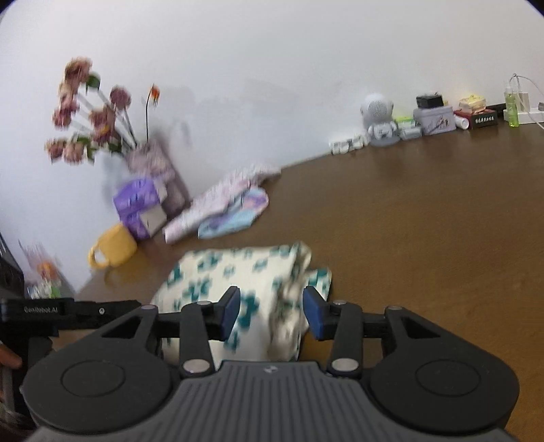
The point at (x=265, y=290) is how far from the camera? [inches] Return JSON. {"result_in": 6.6}
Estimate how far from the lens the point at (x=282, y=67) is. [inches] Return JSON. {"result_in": 23.2}
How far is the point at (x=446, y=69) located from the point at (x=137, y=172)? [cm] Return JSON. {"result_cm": 96.7}
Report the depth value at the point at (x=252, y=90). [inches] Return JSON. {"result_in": 25.1}
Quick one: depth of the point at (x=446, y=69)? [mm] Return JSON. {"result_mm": 481}
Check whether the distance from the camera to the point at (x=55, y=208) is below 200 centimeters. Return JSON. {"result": true}
